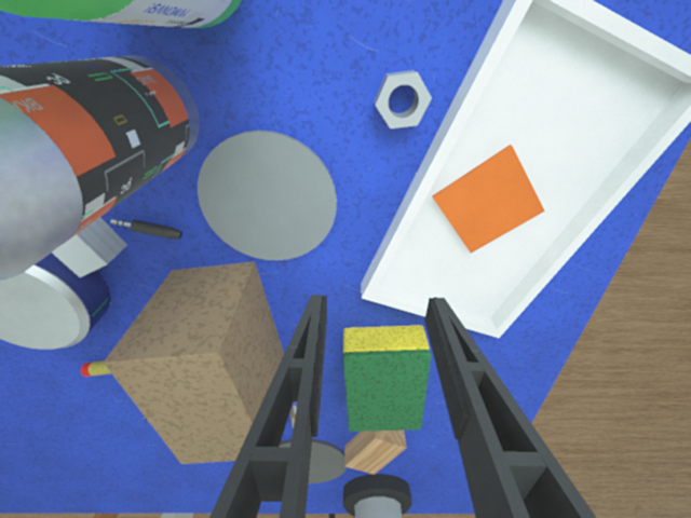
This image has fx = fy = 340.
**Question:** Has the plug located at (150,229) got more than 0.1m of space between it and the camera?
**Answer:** yes

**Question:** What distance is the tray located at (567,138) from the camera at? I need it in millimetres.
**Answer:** roughly 199mm

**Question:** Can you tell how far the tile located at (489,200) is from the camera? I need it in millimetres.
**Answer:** roughly 216mm

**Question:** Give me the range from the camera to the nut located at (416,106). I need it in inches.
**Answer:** roughly 7.2in

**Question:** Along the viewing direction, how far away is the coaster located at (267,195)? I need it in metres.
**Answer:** roughly 0.217m

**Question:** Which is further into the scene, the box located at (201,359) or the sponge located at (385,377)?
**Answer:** the sponge

